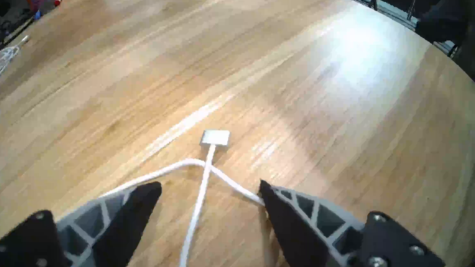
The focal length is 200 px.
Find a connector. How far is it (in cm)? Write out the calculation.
Location: (215, 137)
Endpoints: (202, 137), (228, 138)
Apparent size = sqrt((228 - 202)^2 + (138 - 137)^2) = 26 px
True size ≈ 1.9 cm
Depth = focal length * true size / apparent size = 200 * 1.9 / 26 = 14.6 cm
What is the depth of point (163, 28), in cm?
25.8
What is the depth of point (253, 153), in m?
0.134
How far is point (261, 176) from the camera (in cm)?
12.5
